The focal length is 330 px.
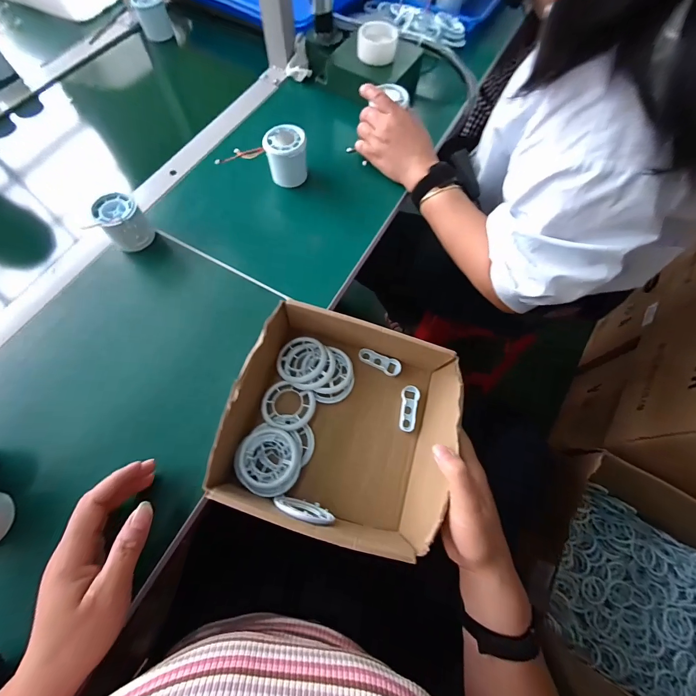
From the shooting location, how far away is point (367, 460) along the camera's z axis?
359mm

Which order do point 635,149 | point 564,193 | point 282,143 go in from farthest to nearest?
point 282,143
point 564,193
point 635,149

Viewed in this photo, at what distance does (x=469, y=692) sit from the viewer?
0.339 metres

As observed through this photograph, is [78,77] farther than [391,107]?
Yes

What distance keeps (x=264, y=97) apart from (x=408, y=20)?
0.307m

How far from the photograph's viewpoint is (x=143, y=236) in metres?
0.429

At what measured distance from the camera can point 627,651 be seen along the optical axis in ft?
2.374

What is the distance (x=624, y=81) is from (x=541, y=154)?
8.0 cm

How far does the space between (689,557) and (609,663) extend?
0.294 metres

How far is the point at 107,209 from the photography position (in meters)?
0.410

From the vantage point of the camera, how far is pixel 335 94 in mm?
589

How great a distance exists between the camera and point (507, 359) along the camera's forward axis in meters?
0.964

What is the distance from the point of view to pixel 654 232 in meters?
0.329

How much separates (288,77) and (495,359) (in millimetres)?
845

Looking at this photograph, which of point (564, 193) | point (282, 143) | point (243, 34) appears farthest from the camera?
point (243, 34)

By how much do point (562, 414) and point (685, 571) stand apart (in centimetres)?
43.3

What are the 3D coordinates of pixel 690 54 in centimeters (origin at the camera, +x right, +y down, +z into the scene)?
(25.1, -21.5, 24.4)

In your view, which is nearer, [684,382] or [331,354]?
[331,354]

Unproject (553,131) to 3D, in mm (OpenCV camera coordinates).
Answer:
(202, -212, 328)

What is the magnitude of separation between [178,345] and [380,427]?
14.80 inches

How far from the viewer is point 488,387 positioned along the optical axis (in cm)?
99.7

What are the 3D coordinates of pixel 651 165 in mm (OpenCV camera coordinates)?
(264, -158, 289)

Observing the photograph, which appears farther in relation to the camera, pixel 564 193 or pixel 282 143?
pixel 282 143
